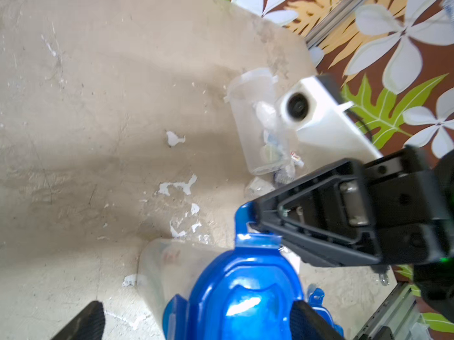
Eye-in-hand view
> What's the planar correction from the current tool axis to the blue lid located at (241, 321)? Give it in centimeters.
Right 2.2 cm; down 2.3 cm
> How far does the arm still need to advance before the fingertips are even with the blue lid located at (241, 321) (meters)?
0.012 m
